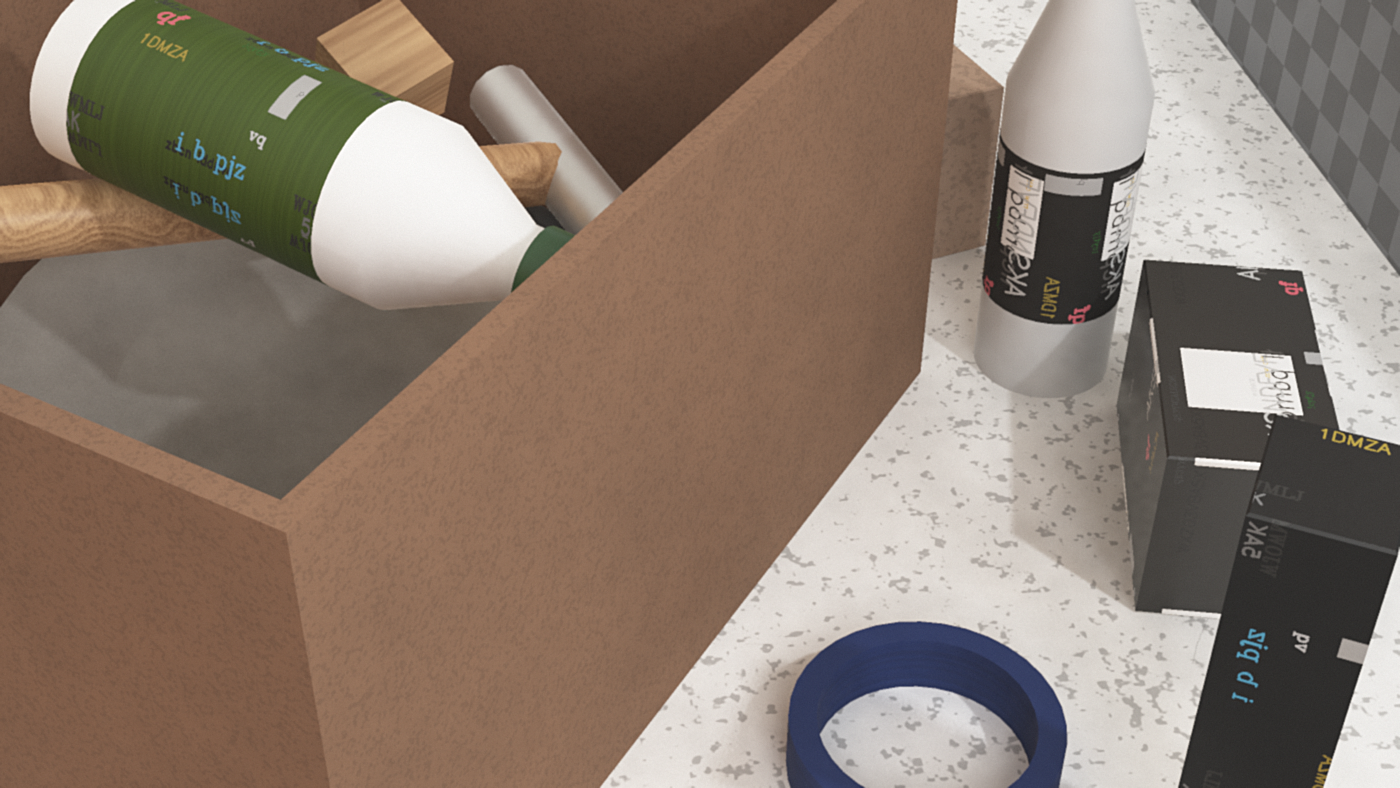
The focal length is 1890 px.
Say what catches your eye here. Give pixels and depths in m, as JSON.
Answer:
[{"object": "bottle", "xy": [282, 156], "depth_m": 0.582}]

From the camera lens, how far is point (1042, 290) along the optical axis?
797 millimetres

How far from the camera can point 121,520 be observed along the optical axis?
467mm

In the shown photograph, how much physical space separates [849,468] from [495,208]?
0.849ft

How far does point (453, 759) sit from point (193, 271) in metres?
0.258

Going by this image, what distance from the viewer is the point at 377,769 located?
0.508m

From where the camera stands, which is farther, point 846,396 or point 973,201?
point 973,201

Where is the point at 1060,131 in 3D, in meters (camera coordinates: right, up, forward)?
(0.143, 0.104, 0.750)

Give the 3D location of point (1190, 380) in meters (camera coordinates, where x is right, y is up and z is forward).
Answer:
(0.185, 0.005, 0.713)

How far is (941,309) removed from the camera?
883mm

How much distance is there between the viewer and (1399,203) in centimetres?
90.1

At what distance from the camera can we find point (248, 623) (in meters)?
0.464

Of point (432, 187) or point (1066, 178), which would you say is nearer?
point (432, 187)

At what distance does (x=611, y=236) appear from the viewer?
53.3 centimetres

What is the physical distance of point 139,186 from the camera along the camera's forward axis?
2.010ft

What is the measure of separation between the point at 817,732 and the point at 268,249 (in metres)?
0.244

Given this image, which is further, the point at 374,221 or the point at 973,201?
the point at 973,201

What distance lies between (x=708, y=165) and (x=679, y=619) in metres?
0.180
